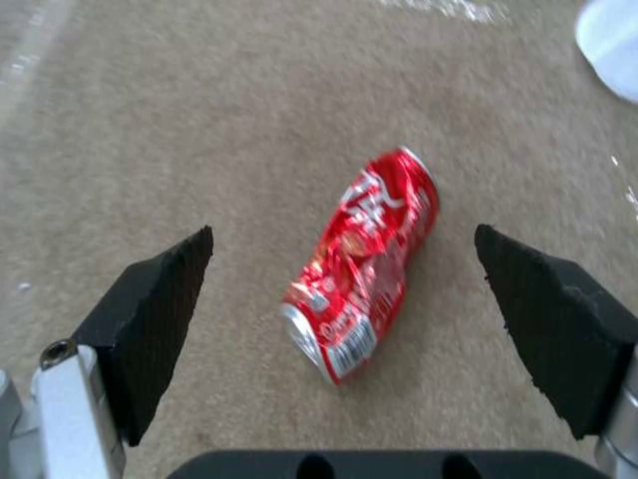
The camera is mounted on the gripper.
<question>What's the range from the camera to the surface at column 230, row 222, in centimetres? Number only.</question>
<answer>27.4</answer>
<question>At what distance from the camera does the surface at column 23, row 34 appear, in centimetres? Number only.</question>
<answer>35.9</answer>
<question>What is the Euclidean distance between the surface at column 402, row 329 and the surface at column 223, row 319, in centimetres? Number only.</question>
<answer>13.6</answer>
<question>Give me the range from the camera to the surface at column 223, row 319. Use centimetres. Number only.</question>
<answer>25.0</answer>
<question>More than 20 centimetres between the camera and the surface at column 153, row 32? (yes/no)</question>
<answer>yes</answer>
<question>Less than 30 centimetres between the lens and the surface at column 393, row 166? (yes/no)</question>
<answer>yes</answer>
